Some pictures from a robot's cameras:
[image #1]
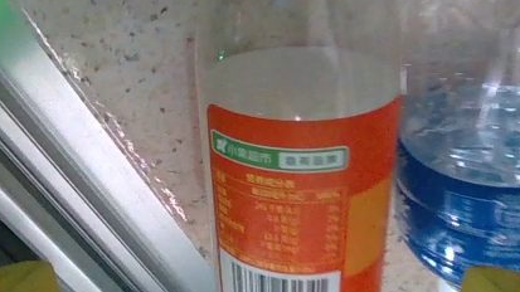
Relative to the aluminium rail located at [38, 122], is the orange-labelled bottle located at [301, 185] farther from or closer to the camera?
Closer.
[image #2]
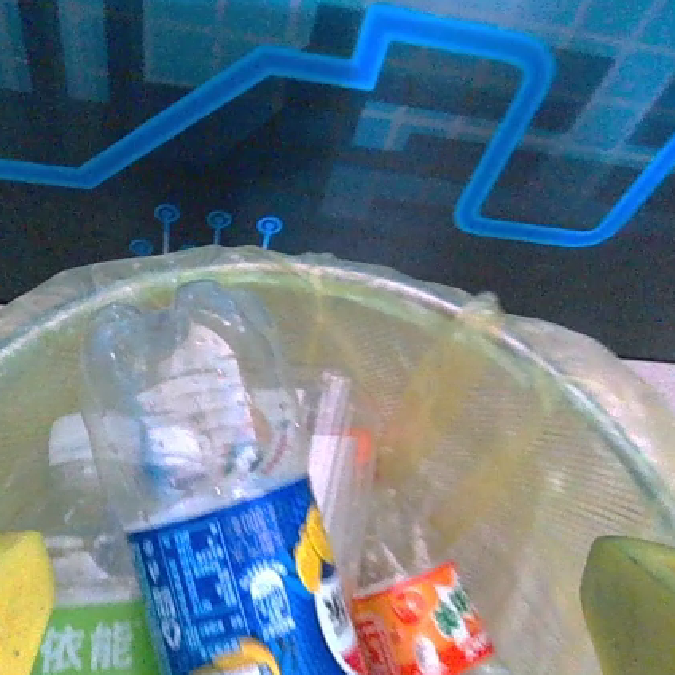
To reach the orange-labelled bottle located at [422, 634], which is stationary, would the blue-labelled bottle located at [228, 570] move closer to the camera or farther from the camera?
Farther.
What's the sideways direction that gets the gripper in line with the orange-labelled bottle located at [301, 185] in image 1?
Right.
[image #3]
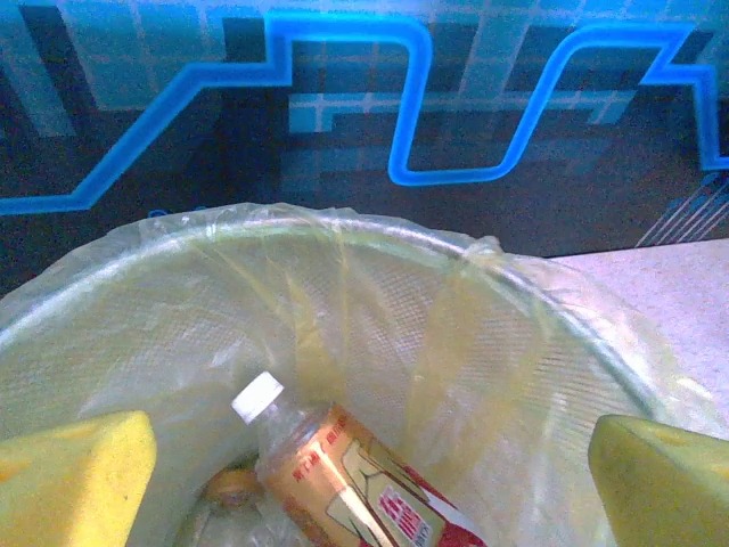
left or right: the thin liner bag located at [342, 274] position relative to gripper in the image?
Left.
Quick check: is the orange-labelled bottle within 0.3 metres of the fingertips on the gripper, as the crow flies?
Yes.
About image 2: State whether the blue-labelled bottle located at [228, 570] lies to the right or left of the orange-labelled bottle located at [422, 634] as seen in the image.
Left.
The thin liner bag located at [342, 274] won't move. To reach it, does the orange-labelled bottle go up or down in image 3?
Up.
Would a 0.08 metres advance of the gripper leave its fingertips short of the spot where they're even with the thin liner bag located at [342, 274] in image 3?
Yes.
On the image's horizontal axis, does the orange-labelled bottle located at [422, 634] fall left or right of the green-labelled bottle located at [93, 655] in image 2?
Right.
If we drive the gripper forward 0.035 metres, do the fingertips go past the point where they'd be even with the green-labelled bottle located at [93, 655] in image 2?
No.
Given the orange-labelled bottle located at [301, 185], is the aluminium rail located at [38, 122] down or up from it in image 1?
Up.
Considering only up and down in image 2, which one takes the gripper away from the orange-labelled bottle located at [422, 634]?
Up.
